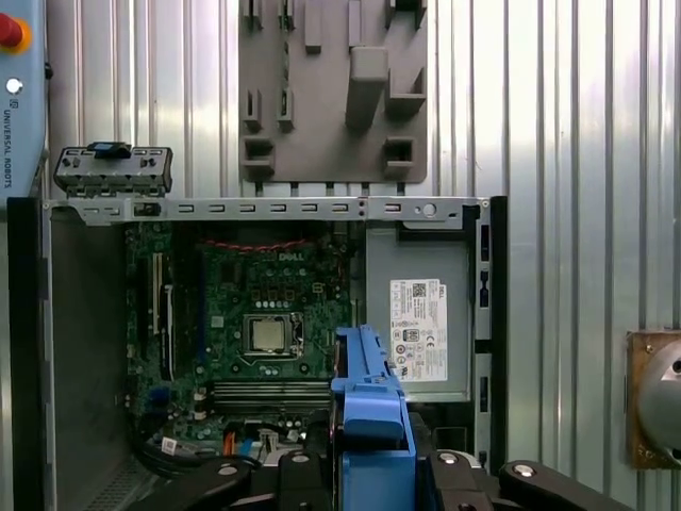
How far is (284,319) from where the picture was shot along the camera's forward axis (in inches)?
17.78

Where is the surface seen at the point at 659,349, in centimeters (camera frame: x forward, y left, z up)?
(46.6, -35.6, -10.0)

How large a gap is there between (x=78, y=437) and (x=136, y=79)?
37.2cm

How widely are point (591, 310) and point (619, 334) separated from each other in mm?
45

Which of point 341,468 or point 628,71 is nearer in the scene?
point 341,468

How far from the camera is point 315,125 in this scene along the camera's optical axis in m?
0.460

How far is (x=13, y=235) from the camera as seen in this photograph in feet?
0.973

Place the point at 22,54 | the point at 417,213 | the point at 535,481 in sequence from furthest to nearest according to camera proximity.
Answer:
1. the point at 22,54
2. the point at 417,213
3. the point at 535,481

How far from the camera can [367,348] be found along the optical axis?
0.680 feet

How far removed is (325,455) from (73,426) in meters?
0.341

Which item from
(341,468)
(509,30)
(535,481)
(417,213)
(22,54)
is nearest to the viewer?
(535,481)

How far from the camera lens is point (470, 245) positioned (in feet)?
1.026

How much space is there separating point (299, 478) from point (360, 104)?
0.357 meters

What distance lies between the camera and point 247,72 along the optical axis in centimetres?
46.1

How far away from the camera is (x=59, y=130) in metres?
0.466

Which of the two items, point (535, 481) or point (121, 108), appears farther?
point (121, 108)

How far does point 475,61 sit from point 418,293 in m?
0.309

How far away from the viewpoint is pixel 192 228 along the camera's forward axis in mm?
426

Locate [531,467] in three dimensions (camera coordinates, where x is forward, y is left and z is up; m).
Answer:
(0.105, -0.048, -0.052)

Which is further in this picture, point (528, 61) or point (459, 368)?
point (528, 61)

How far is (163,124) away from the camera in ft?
1.535

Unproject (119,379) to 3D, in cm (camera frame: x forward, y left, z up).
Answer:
(44.1, 23.4, -12.5)

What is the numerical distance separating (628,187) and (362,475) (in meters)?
0.505
